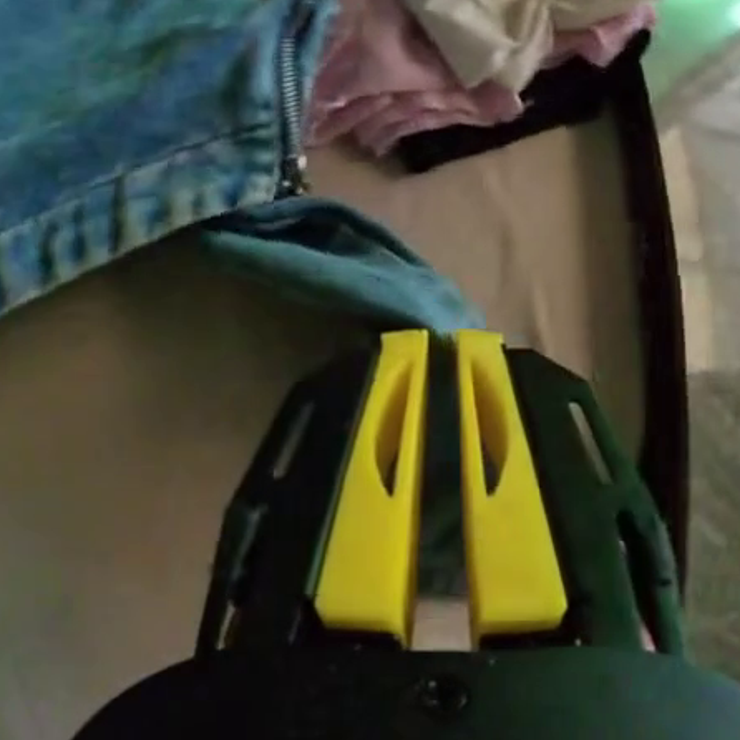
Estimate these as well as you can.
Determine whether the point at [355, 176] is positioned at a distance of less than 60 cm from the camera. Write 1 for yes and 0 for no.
1
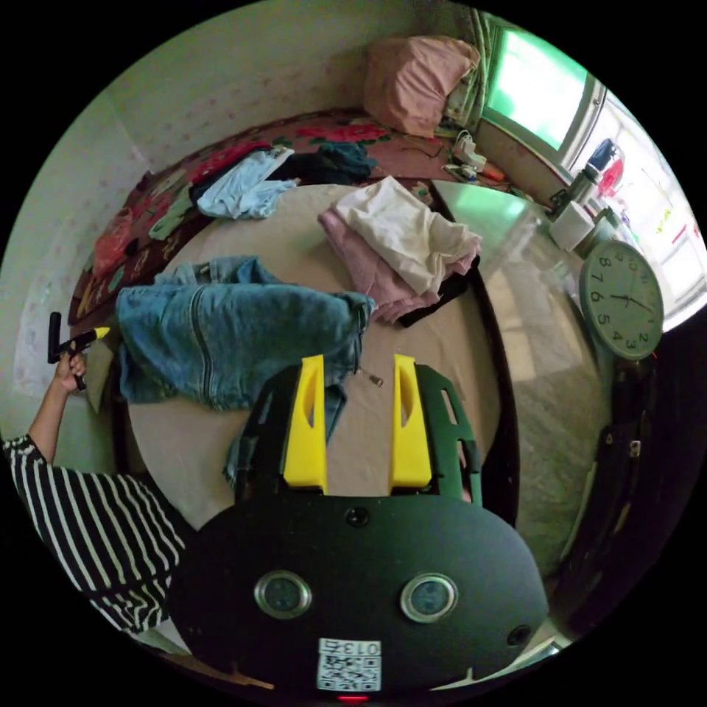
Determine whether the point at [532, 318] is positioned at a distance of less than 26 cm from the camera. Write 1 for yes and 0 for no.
0
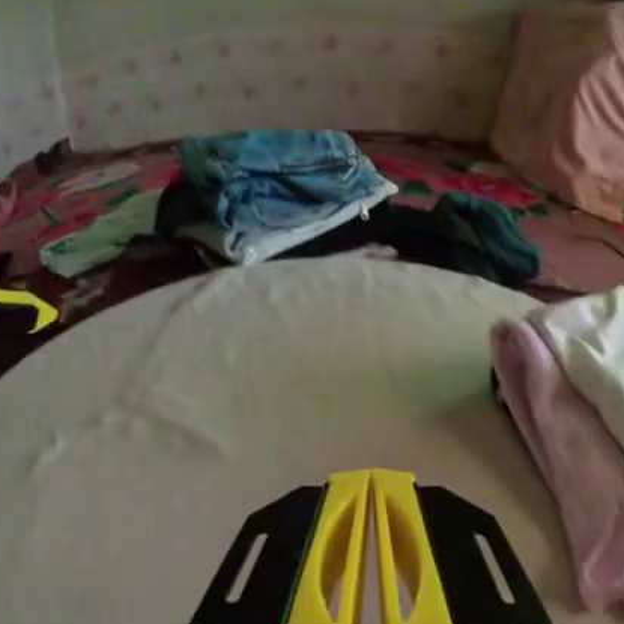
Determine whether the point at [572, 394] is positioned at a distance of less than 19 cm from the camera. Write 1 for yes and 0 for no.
0
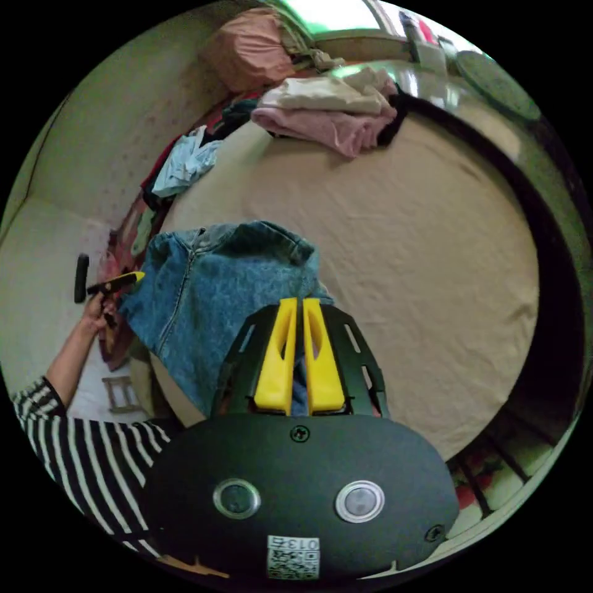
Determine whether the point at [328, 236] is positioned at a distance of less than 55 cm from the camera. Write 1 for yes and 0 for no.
1
